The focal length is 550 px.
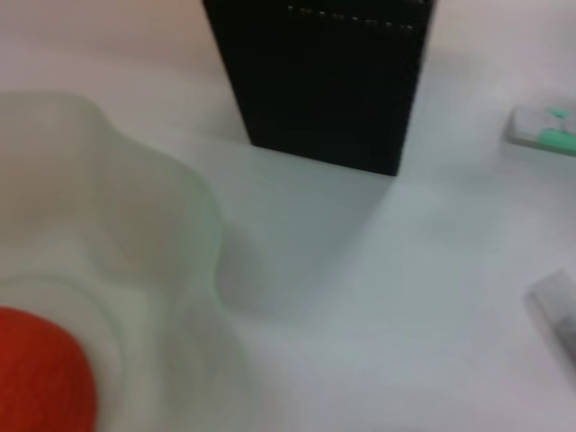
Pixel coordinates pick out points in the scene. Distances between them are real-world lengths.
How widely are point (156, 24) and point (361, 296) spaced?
183 millimetres

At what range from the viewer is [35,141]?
0.234 metres

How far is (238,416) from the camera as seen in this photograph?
0.712 ft

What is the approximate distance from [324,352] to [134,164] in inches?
4.38

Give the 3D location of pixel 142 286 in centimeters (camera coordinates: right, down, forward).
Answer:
(-6.0, 2.9, 23.8)

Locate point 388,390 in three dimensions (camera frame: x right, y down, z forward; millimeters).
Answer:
(41, 67, 215)

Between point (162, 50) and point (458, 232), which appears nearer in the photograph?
point (458, 232)

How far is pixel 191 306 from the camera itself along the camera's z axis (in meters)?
0.232

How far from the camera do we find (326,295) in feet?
0.758

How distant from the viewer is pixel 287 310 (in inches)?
9.08

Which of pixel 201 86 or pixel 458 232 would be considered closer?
pixel 458 232

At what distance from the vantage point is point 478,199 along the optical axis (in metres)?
0.238

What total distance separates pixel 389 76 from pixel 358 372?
114mm

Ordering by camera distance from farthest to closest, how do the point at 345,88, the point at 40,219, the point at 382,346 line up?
1. the point at 40,219
2. the point at 382,346
3. the point at 345,88

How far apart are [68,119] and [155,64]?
0.250 ft

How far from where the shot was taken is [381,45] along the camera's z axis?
16.8 cm

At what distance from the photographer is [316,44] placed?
0.177m

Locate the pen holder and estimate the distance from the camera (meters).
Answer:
(324, 81), 0.194 meters
